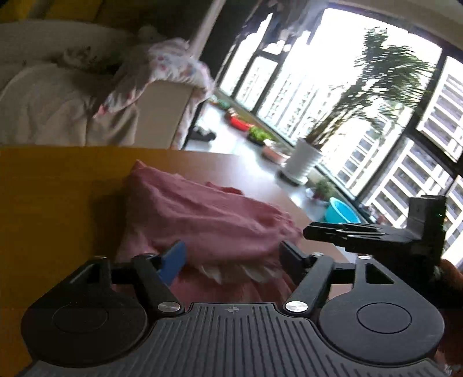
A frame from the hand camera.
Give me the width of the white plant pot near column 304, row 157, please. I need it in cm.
24.6 centimetres

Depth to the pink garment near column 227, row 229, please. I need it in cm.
24.8 centimetres

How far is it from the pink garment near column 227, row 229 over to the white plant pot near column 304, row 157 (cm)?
193.9 centimetres

